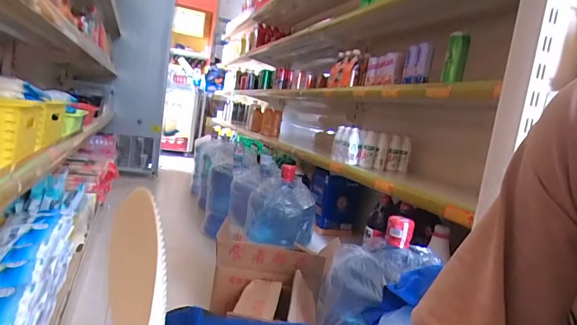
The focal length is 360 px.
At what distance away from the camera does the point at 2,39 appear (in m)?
1.58

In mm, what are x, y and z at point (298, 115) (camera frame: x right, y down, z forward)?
(80, -387, 2951)

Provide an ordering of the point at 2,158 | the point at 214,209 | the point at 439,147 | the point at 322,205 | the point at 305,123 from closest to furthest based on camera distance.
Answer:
the point at 2,158, the point at 439,147, the point at 322,205, the point at 214,209, the point at 305,123

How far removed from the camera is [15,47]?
1654 mm

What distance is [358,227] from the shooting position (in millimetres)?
1824

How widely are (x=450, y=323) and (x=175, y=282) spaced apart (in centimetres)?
128.8

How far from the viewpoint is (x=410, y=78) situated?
114.8 cm

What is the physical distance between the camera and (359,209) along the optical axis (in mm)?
1811

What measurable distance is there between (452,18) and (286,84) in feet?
4.61

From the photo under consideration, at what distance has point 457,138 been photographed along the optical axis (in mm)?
1505

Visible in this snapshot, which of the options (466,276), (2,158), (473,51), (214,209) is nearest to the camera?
(466,276)

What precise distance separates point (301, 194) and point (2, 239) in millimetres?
909

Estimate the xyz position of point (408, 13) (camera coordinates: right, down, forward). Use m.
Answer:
(0.402, -0.500, 1.191)

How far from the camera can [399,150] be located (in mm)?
1449

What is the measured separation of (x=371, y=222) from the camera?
119.8 centimetres

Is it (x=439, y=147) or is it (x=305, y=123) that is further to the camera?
(x=305, y=123)

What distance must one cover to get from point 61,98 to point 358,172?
1010mm

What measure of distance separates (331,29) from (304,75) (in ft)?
1.63

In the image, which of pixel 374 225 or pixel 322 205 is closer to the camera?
pixel 374 225

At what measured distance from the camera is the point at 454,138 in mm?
1507

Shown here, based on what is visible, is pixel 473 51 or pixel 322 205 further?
pixel 322 205

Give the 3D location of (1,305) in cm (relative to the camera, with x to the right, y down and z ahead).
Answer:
(-46.3, 23.0, 57.3)

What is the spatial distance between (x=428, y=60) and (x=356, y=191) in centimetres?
79.9
